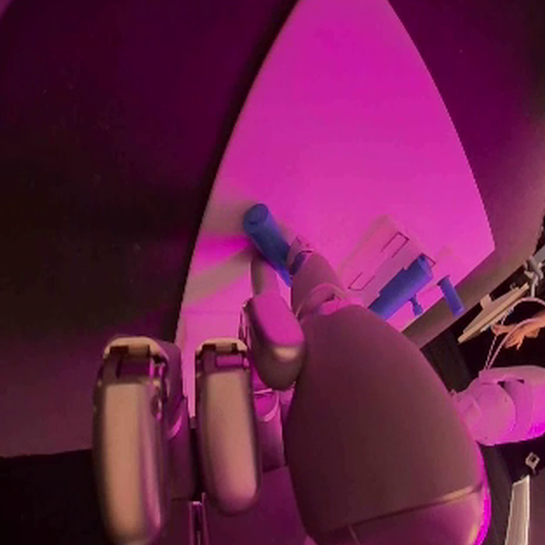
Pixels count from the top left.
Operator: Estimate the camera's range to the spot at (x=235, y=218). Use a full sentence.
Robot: The camera's distance to the spot at (x=235, y=218) comes out to 0.121 m.
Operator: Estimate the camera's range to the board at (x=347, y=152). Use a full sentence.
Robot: The camera's distance to the board at (x=347, y=152) comes out to 0.112 m.
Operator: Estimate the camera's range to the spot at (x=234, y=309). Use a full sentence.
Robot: The camera's distance to the spot at (x=234, y=309) comes out to 0.173 m.
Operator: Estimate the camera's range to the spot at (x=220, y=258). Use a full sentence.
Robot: The camera's distance to the spot at (x=220, y=258) comes out to 0.135 m.
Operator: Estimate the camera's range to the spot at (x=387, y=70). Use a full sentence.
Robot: The camera's distance to the spot at (x=387, y=70) comes out to 0.086 m.
